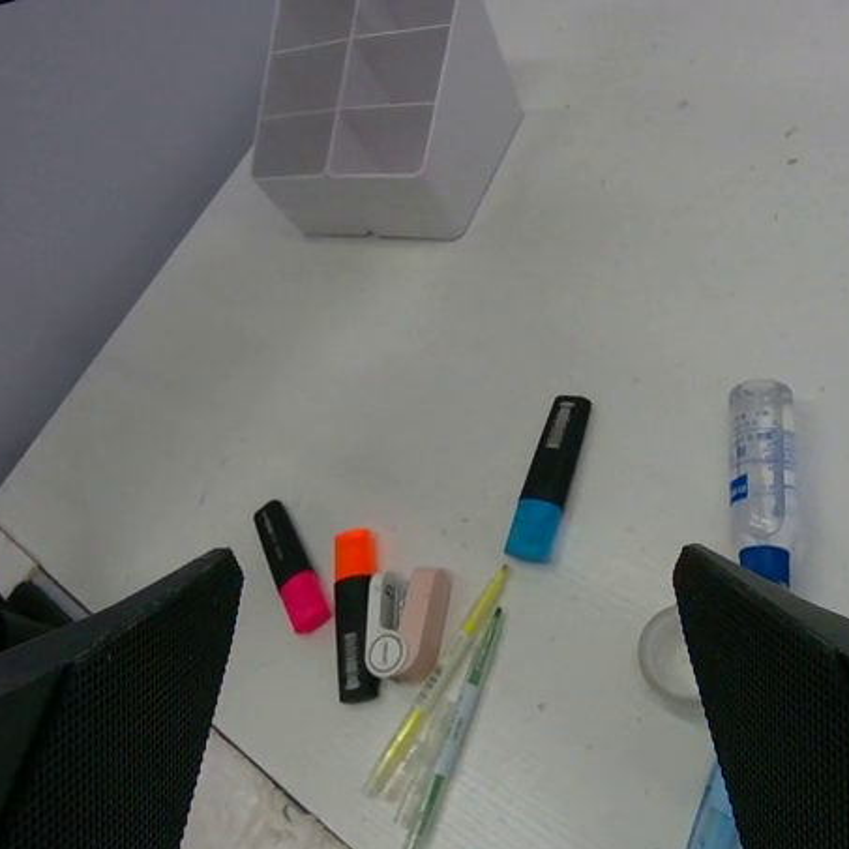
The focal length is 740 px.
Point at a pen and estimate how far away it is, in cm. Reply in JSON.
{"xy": [439, 679], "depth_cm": 40.3}
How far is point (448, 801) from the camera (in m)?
0.379
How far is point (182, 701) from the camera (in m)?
0.119
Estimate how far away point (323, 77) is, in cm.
60.5
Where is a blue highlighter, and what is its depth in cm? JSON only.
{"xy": [551, 469], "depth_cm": 42.6}
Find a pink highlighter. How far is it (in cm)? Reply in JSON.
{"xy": [302, 591], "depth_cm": 46.2}
